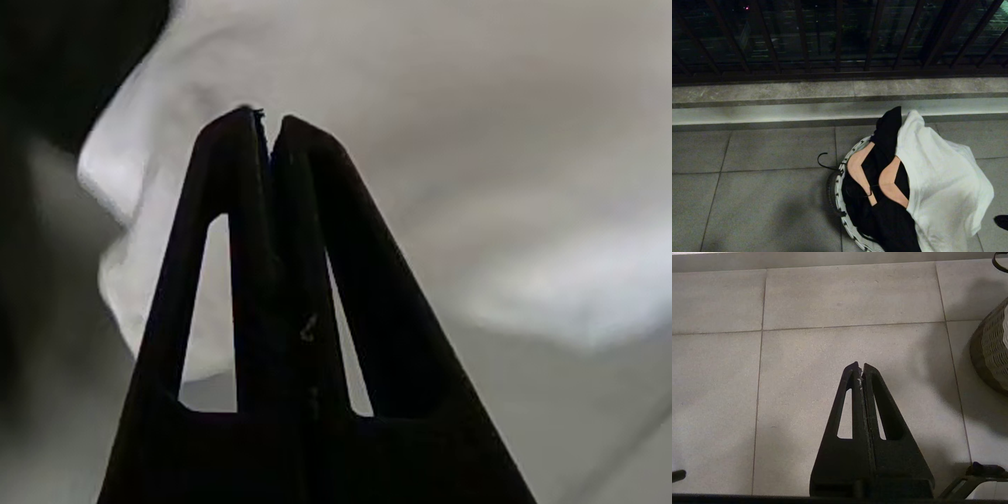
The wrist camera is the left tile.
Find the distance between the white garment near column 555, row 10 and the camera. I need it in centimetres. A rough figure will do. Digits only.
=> 25
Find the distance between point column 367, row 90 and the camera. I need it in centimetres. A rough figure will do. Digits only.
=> 27
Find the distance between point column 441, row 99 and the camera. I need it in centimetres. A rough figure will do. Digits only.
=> 27
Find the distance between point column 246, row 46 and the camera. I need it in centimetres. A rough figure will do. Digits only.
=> 28
